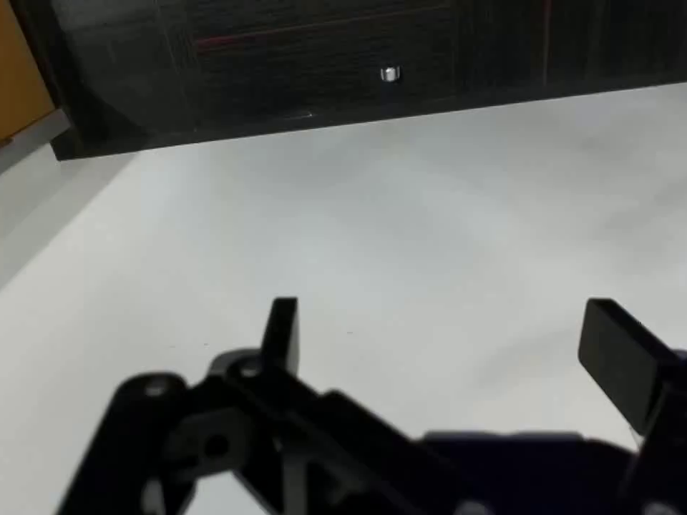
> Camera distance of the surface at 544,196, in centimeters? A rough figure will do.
81
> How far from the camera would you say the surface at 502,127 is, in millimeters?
1074
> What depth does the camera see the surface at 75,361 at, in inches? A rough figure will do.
25
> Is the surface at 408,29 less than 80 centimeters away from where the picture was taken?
no
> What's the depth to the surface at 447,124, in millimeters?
1131
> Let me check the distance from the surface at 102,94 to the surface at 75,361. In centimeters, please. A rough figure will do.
83
